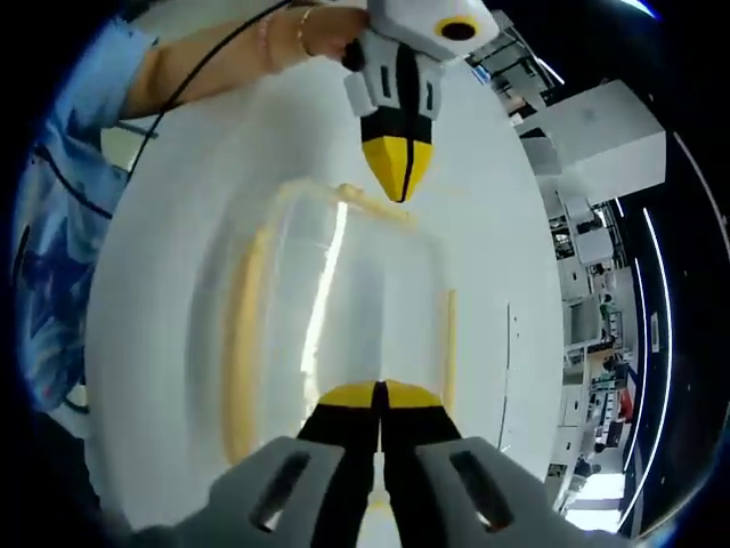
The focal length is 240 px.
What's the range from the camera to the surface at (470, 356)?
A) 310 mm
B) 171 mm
A

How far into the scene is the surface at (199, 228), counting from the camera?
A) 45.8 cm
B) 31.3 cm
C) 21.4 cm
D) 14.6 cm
D

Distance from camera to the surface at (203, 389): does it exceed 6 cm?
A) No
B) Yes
B

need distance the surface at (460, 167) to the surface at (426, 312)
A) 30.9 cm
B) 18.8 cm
A

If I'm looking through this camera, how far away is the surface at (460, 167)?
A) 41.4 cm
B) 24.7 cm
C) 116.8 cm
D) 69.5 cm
A

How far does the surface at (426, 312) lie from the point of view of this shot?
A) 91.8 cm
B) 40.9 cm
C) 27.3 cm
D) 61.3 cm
C

